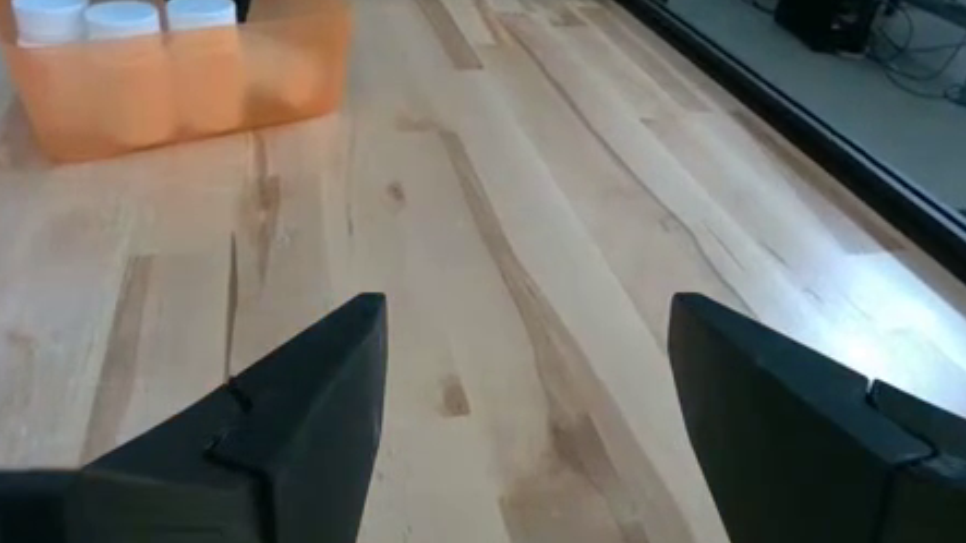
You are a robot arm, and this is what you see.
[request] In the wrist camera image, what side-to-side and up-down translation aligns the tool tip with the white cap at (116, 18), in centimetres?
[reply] 19.4 cm to the left / 2.0 cm up
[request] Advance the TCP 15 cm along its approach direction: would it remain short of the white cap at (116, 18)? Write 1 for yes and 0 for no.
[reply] 1
